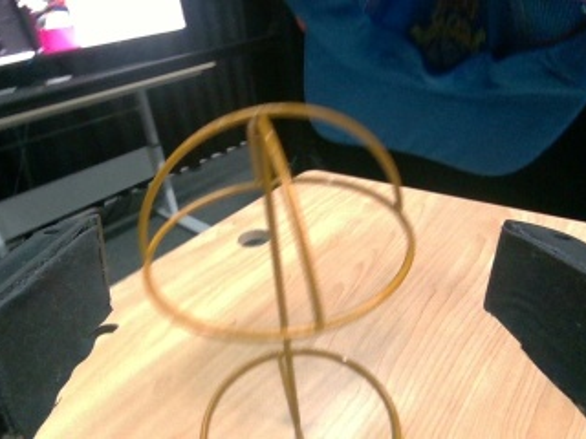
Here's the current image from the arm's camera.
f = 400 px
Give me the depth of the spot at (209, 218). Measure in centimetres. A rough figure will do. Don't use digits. One hundred ninety-eight centimetres
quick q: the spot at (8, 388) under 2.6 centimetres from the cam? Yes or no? No
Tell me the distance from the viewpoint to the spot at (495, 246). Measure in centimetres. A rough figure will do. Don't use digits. Fifty-two centimetres
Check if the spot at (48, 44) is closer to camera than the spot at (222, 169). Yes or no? Yes
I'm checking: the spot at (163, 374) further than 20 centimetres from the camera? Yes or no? Yes
